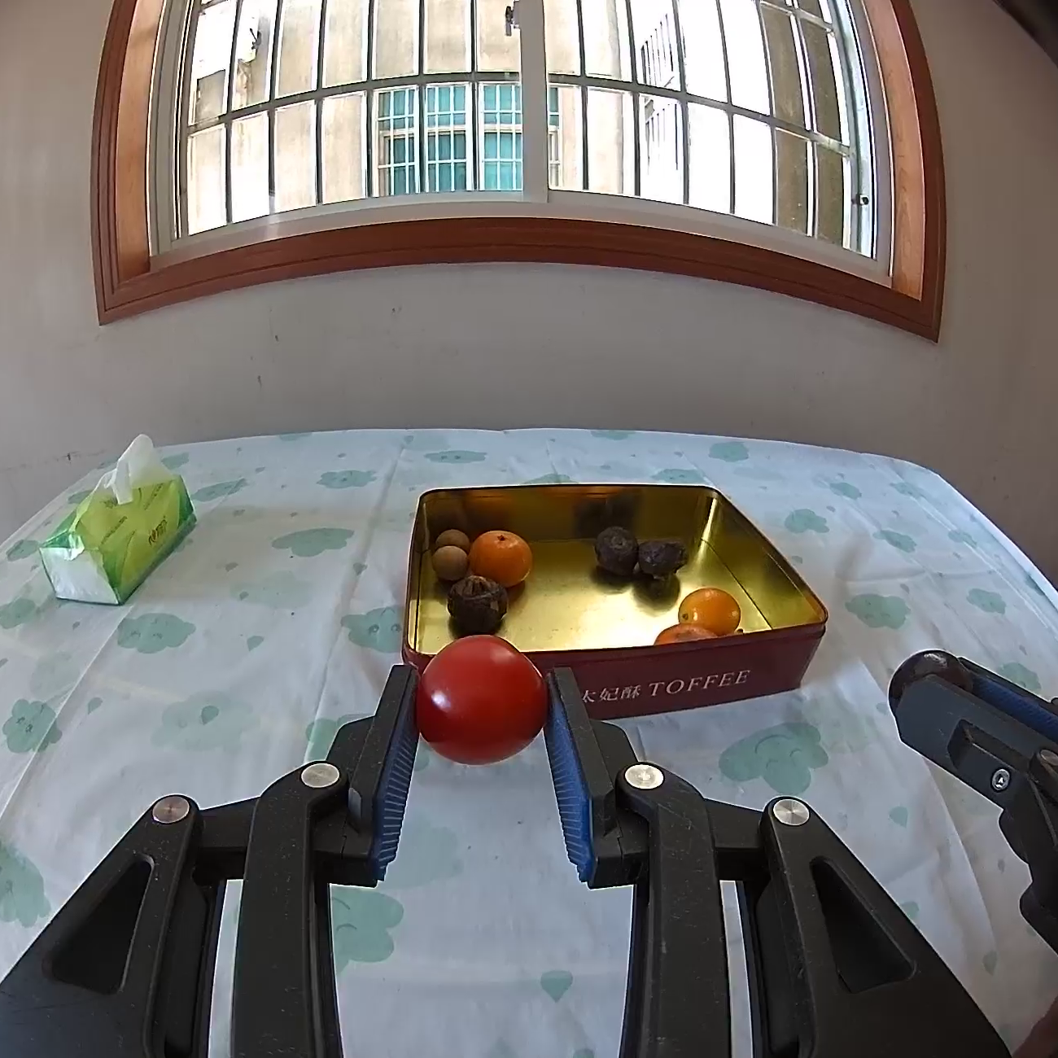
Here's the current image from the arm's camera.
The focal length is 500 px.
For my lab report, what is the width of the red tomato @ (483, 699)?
30 millimeters

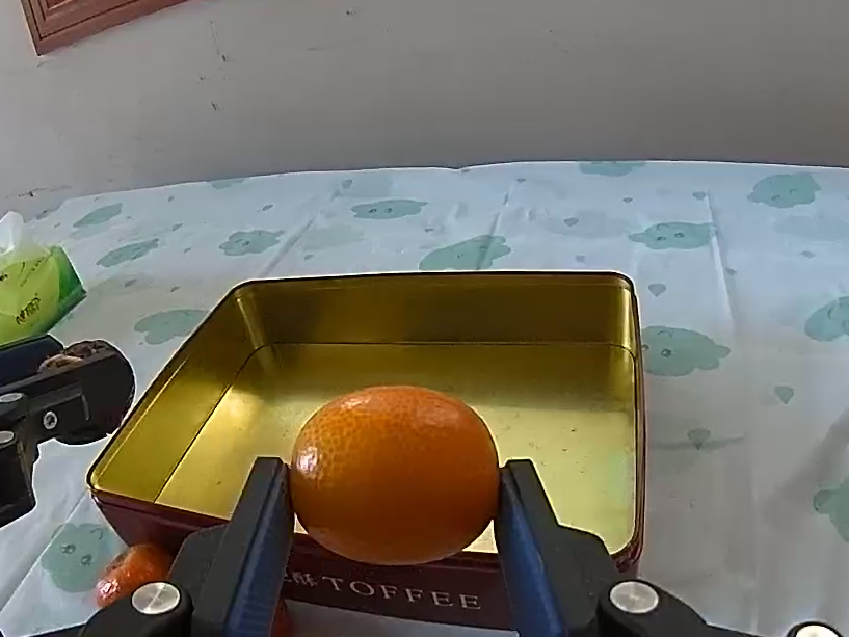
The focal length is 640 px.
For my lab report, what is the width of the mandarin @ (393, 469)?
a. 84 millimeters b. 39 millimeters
b. 39 millimeters

